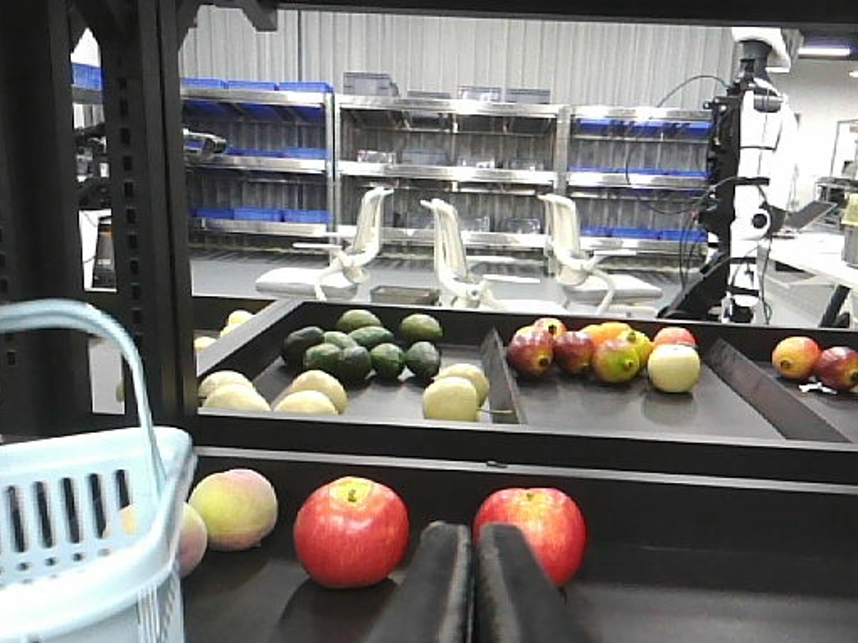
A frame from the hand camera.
Q1. How much do the fingers need to go left or right to get in line with the basket at pixel (x=59, y=596)?
A1. 166 mm left

Q2. Report the distance the basket at pixel (x=59, y=596) lies ahead of the fingertips along the gripper's heading.
A2. 189 mm

